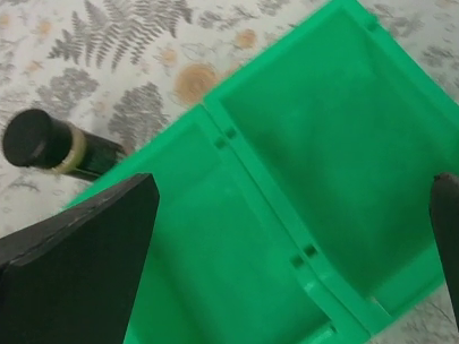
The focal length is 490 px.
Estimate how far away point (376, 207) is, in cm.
34.9
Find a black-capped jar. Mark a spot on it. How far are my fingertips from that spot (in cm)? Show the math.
Where the fingertips would meet: at (291, 181), depth ~ 14.9 cm
Black-capped jar: at (47, 144), depth ~ 32.1 cm
Ahead = object depth - fingertip depth = 32.1 - 14.9 = 17.2 cm
Right of the fingertips ~ -16.2 cm
Down from the fingertips ~ -0.3 cm
Straight-line distance = sqrt(ahead**2 + right**2 + down**2) = sqrt(17.2**2 + (-16.2)**2 + (-0.3)**2) = 23.6 cm
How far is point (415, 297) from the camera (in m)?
0.29
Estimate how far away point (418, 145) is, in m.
0.35
